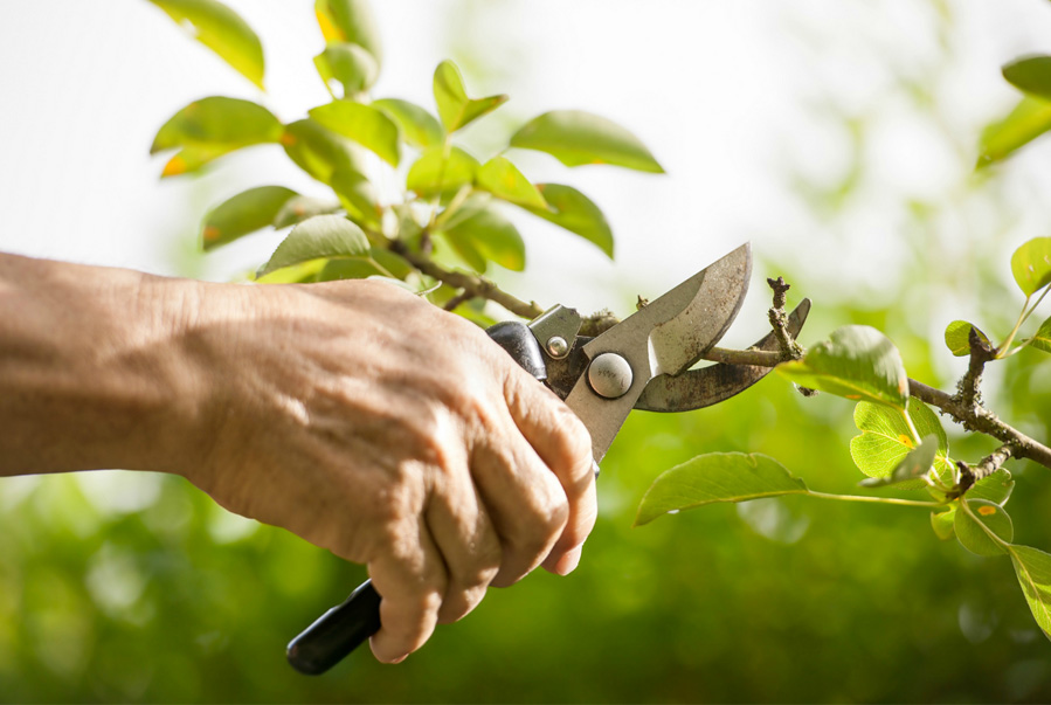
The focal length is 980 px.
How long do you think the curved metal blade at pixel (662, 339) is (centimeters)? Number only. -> 8.1
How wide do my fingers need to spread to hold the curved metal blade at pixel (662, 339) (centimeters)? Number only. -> 2.6
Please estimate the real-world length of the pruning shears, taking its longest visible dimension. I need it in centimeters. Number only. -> 20.6
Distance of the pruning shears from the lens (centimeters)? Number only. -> 34.0
